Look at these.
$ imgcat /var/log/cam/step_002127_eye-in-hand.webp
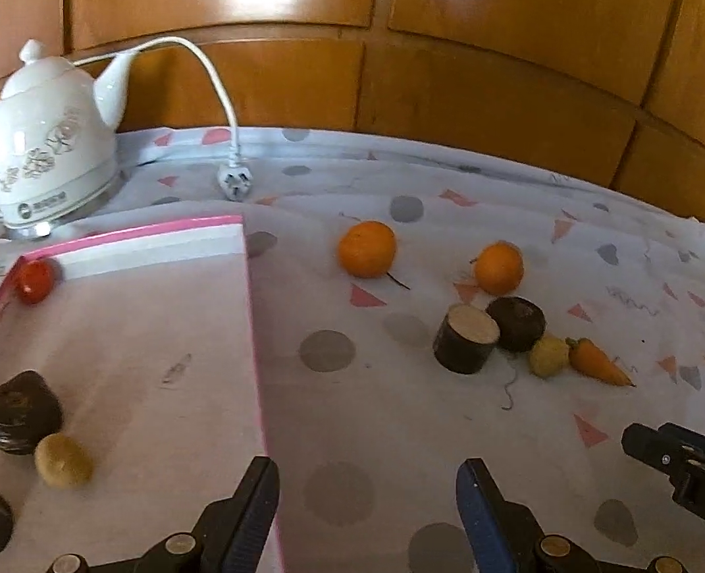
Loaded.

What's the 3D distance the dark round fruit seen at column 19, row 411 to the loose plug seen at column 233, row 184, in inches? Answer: 10.8
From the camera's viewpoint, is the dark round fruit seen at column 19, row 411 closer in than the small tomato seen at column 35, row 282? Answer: Yes.
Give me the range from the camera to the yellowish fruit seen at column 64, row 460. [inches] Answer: 5.1
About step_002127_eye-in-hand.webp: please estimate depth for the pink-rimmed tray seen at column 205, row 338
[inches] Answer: 8.6
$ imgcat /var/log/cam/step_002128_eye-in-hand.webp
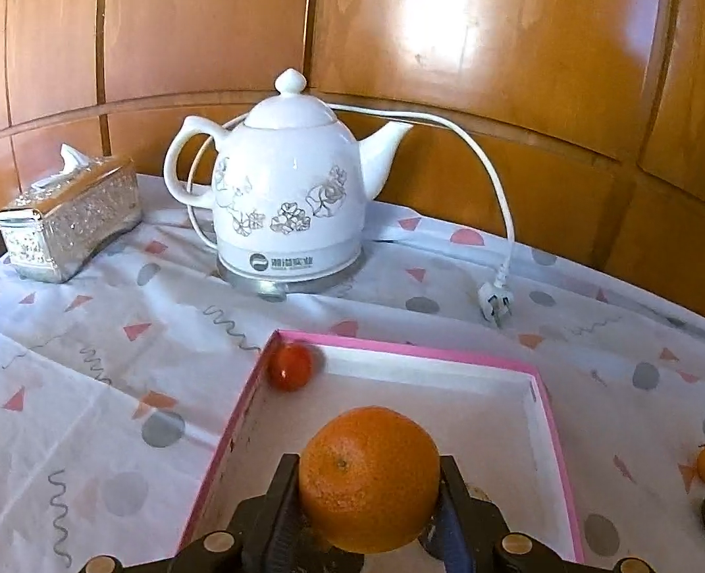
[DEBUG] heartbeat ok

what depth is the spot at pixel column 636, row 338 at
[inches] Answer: 13.8
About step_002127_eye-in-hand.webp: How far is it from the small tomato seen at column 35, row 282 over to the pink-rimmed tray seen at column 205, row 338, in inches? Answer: 5.9
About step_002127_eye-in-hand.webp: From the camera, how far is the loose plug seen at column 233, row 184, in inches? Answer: 14.3
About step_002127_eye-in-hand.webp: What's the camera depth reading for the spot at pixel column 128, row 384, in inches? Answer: 7.4
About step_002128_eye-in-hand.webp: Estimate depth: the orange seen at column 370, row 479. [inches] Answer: 3.5
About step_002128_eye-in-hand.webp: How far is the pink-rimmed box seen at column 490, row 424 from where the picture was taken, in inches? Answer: 9.6
